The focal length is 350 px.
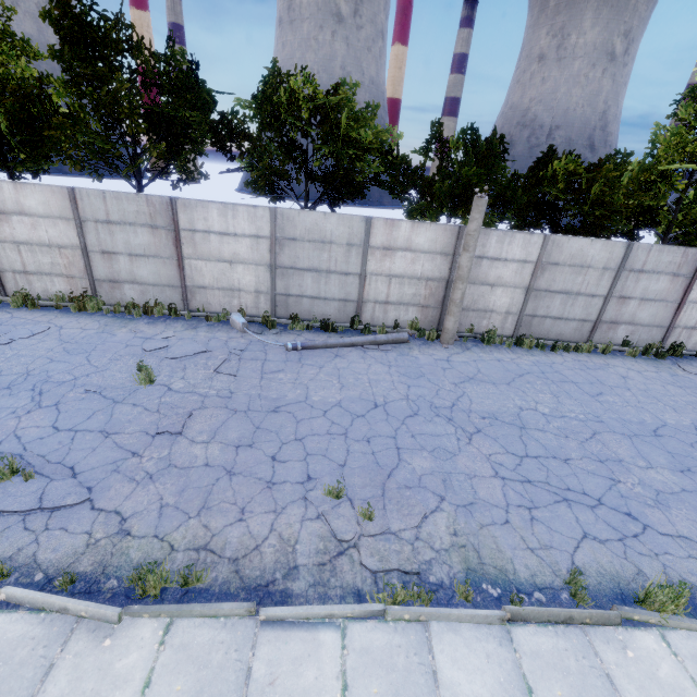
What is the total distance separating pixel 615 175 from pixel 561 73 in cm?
7476

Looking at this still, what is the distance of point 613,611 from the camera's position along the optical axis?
4438 millimetres

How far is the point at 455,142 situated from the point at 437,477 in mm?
13193

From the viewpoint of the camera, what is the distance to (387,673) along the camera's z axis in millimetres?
3771

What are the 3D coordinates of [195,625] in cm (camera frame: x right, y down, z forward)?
(-176, 318, 400)

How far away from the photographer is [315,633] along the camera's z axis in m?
4.03

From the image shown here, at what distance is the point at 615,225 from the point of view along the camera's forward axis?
44.5 feet

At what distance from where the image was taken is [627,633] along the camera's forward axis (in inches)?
171

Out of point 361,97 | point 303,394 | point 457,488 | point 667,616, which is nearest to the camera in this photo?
point 667,616

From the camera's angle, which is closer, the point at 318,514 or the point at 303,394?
the point at 318,514

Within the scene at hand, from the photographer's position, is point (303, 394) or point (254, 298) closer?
point (303, 394)

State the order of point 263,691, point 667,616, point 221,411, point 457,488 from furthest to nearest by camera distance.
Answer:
point 221,411 → point 457,488 → point 667,616 → point 263,691

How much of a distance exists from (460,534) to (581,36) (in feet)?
303

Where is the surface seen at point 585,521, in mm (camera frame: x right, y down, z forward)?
(3964, 2889, 5832)

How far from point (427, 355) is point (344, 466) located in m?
5.58

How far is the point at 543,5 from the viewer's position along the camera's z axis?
6600 cm

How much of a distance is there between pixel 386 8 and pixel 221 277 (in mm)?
80559

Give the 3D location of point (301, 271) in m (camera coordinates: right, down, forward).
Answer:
(-1.60, -2.60, 11.79)

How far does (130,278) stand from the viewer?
11750 millimetres

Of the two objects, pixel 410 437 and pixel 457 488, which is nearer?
pixel 457 488

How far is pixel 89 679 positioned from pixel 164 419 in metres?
4.16

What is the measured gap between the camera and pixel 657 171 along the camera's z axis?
13.9 m

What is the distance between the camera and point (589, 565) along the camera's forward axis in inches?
201
